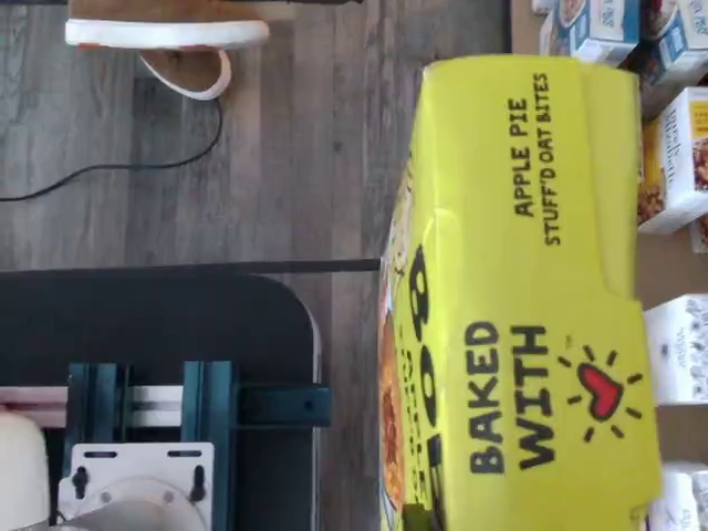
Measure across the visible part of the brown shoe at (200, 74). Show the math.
Real size ~ 12.1 cm
Edges: (155, 76), (230, 74)
Size in pixels = sqrt((230 - 155)**2 + (76 - 74)**2) = 75 px
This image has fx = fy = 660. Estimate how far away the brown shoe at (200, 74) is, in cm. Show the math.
Depth = focal length * real size / size in pixels = 660 * 12.1 / 75 = 106.5 cm
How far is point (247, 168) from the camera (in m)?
1.09
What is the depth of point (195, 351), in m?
0.69
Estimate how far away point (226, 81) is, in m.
1.08
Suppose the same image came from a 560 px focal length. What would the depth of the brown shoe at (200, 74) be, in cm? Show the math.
Depth = focal length * real size / size in pixels = 560 * 12.1 / 75 = 90.3 cm
